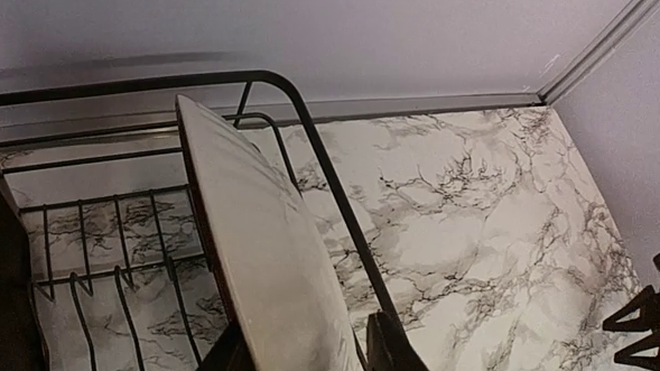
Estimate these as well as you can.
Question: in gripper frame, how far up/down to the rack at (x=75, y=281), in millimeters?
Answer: 104 down

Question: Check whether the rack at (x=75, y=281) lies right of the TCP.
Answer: No

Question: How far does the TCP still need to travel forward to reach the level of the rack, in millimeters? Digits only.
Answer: 99

